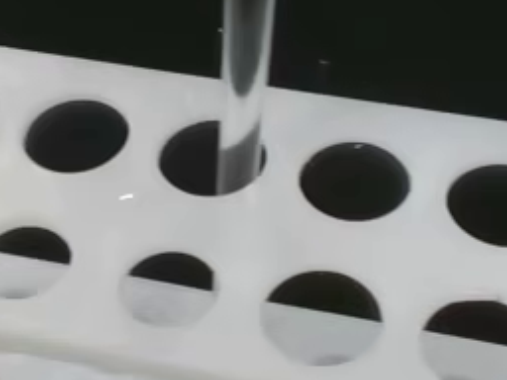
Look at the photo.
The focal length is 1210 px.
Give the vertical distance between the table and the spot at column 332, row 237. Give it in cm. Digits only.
9
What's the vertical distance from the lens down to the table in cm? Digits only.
27
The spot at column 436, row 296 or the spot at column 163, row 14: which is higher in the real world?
spot at column 436, row 296
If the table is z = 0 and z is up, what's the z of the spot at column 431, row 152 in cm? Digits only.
9
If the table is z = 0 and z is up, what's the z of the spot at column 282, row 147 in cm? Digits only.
9
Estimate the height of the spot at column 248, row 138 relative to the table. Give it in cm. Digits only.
10
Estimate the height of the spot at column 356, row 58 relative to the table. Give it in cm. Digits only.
0
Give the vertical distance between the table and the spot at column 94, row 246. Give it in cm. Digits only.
9
